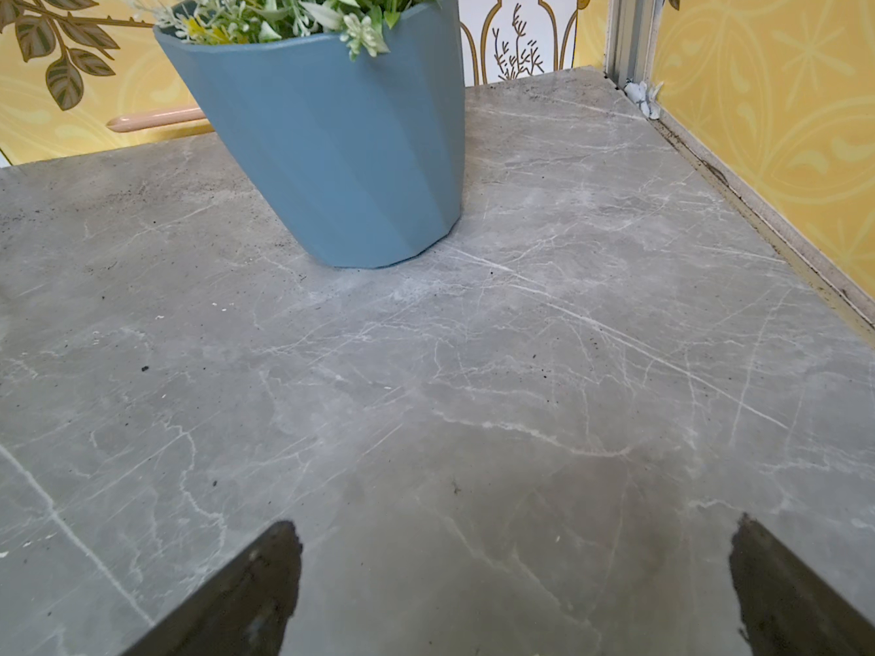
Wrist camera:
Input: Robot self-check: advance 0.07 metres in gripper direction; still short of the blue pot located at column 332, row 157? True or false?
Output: True
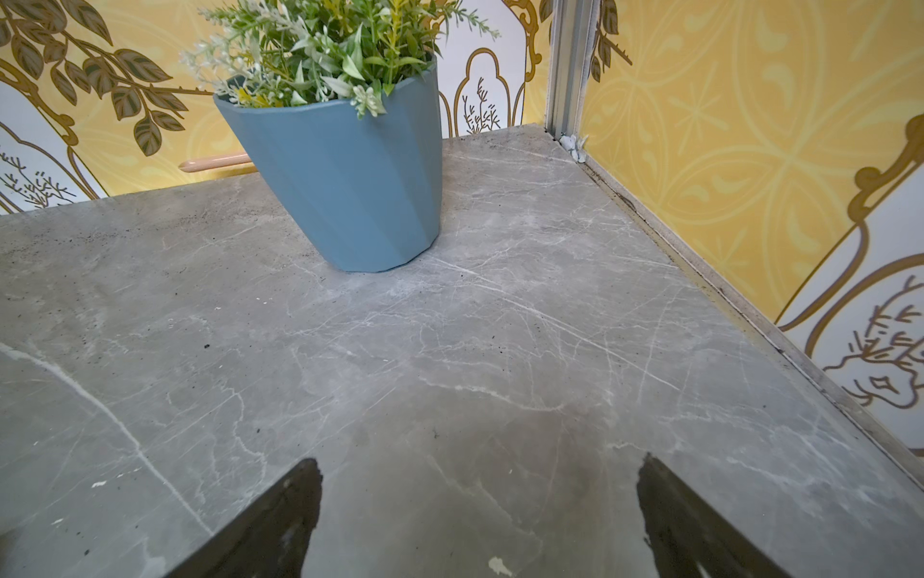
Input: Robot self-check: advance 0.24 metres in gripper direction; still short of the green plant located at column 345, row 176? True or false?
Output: False
